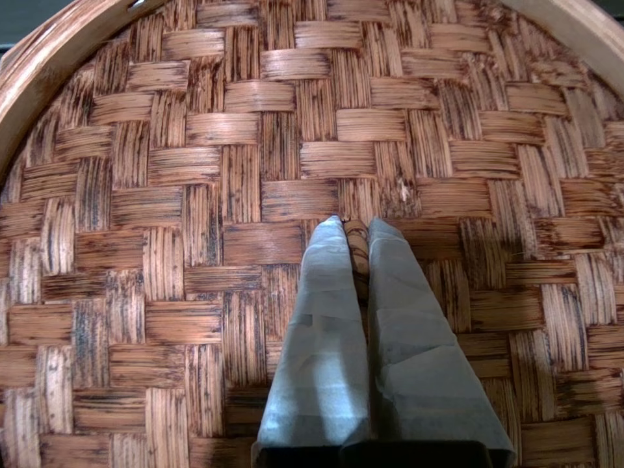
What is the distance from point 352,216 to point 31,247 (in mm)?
115

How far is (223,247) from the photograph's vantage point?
0.148m

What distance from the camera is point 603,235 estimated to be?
150 millimetres

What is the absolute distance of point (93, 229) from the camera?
15.0 centimetres

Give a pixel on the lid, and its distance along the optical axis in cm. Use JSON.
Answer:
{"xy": [266, 244], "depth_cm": 14.8}

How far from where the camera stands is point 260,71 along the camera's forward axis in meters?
0.165

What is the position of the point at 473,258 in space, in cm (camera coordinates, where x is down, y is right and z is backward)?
(0.9, 5.8, -14.8)

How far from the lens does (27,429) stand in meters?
0.138

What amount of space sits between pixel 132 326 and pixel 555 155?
16.6 cm

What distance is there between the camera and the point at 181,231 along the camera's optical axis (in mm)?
150

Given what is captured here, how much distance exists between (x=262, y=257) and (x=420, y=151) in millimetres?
71

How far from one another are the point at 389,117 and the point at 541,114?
2.28 inches

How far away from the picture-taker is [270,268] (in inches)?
5.75

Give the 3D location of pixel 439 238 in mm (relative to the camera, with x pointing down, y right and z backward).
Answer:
(2, 46, -149)

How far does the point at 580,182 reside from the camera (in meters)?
0.154
